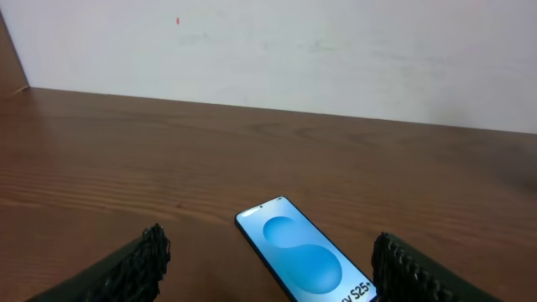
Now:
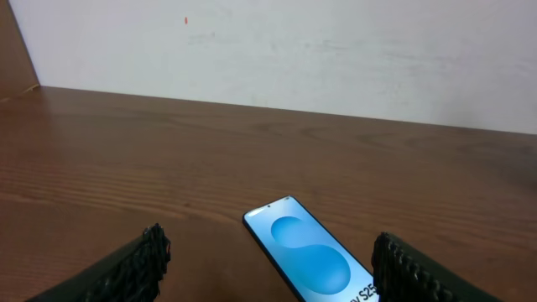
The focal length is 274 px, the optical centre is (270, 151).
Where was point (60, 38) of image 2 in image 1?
[50, 38]
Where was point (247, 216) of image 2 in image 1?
[239, 216]
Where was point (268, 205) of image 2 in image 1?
[261, 206]
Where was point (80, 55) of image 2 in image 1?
[70, 56]
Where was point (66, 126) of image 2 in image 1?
[57, 127]
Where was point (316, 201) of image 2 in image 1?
[309, 201]
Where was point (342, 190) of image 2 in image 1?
[335, 189]
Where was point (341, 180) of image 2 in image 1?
[333, 180]
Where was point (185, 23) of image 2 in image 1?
[177, 23]
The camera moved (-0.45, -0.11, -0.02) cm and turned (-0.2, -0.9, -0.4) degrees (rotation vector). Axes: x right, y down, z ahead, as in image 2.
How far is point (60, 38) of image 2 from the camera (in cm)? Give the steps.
In image 1: (50, 38)
Lens distortion: small
Corrected for the turn = (50, 38) rotated by (0.2, 0.9, 0.4) degrees = (57, 37)
Disparity in x = 57 - 60 = -3 px, too small to triangulate
Estimated depth ≈ 56.1 cm
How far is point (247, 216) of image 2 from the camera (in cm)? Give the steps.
In image 1: (239, 216)
Lens distortion: small
Corrected for the turn = (239, 216) rotated by (0.2, 0.9, 0.4) degrees = (243, 215)
Disparity in x = 243 - 247 = -4 px, too small to triangulate
Estimated depth ≈ 31.9 cm
